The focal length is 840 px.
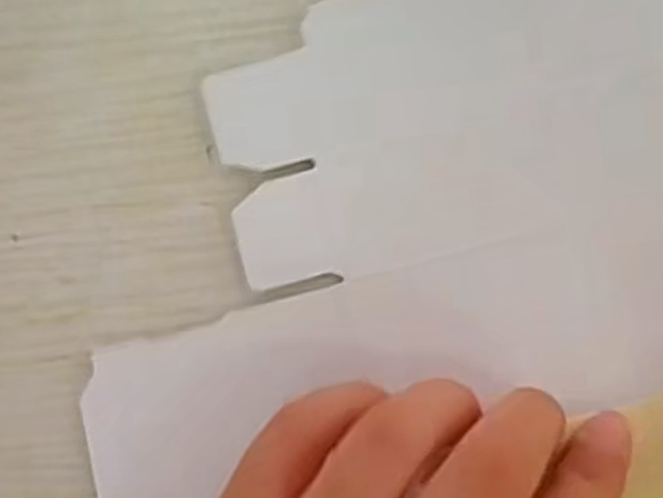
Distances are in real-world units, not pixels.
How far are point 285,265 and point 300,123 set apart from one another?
3.6 centimetres

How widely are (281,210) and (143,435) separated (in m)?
0.064

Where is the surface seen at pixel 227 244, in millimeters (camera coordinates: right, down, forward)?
(-26, -1, 216)

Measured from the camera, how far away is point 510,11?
20.7 cm

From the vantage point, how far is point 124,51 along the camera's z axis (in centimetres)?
23.0

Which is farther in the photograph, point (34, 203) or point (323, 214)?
point (34, 203)

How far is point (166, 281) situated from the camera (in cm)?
22.0

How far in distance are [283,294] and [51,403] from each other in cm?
6.6

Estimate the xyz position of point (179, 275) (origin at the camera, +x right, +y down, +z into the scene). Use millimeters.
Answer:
(-39, 7, 219)

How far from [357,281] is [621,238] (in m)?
0.065

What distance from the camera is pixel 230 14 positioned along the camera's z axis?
0.225 metres

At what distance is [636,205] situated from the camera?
200mm

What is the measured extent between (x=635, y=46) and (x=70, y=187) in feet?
0.494

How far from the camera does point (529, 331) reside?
0.666ft

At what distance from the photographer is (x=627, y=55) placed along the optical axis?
0.660 feet

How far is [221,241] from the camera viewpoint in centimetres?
21.7

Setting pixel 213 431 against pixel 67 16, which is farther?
pixel 67 16

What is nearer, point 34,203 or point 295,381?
point 295,381

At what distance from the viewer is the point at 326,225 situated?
21.1 cm

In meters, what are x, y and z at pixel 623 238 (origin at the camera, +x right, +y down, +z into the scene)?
(0.071, -0.002, 0.201)
